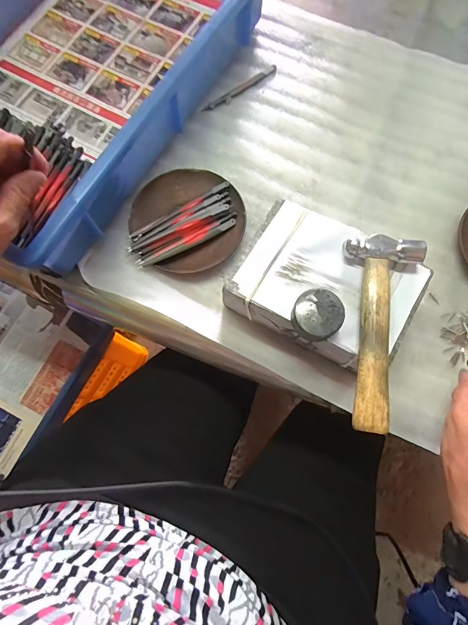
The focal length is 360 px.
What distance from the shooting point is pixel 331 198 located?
0.381m

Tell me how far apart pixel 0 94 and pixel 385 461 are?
0.953 m

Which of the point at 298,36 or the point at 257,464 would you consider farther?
the point at 257,464

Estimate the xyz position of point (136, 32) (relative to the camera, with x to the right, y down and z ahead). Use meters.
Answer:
(-0.121, -0.347, 0.442)

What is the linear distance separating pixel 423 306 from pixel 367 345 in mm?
124

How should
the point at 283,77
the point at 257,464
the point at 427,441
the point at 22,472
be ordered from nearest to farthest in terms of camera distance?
the point at 427,441
the point at 22,472
the point at 283,77
the point at 257,464

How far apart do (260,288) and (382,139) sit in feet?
0.811

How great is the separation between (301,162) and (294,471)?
1.351 ft

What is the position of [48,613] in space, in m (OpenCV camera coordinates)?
(-0.098, 0.159, 0.189)

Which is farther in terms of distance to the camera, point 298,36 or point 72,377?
point 72,377

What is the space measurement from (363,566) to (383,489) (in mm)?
461

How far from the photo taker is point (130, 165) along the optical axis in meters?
0.351

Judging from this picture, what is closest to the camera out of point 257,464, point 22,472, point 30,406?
point 22,472

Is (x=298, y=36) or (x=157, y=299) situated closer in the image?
(x=157, y=299)

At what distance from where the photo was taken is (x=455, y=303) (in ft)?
1.145

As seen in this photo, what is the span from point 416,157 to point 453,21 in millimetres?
219

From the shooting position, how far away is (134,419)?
0.390 meters

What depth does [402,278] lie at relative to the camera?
293mm

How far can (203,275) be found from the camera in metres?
0.360

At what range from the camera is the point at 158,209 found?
37.4 cm

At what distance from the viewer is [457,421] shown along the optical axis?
270mm

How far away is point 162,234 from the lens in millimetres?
348

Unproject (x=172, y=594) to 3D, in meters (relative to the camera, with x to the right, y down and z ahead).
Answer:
(-0.042, 0.191, 0.242)
